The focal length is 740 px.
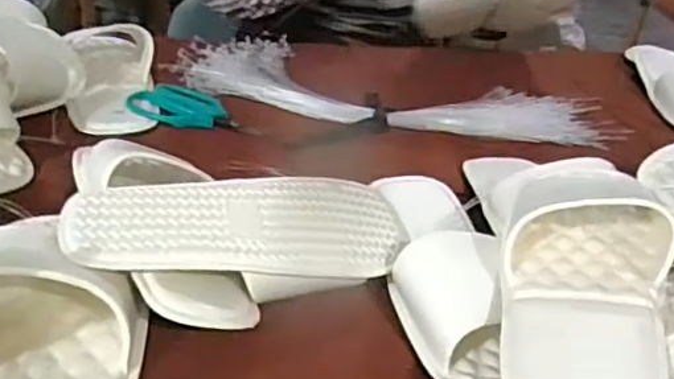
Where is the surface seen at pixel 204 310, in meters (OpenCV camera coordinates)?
(-0.079, 0.072, 0.450)

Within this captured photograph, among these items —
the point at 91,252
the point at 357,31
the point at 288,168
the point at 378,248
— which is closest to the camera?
the point at 91,252

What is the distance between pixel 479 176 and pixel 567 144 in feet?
0.485

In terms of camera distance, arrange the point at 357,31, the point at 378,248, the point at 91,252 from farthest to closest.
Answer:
the point at 357,31
the point at 378,248
the point at 91,252

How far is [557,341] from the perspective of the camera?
1.278 feet

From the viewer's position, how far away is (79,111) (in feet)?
2.356

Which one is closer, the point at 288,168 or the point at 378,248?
the point at 378,248

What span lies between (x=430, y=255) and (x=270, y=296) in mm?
105

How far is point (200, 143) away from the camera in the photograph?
69.4 cm

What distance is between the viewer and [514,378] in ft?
1.204

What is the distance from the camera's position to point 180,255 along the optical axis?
1.521ft

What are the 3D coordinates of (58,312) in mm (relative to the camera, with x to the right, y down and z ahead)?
(-172, 76, 475)

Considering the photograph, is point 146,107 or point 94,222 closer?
point 94,222

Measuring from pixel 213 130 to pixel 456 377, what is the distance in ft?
1.252

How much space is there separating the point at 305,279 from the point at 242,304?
0.046m

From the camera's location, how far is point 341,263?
492mm

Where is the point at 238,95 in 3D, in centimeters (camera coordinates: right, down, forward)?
(-10.2, -9.8, 77.8)

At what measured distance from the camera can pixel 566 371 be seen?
0.368m

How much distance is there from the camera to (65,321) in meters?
0.466

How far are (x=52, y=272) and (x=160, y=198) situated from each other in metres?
0.087

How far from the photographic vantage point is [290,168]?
26.49 inches

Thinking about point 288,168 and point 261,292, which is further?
point 288,168

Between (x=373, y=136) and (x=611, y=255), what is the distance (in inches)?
12.17
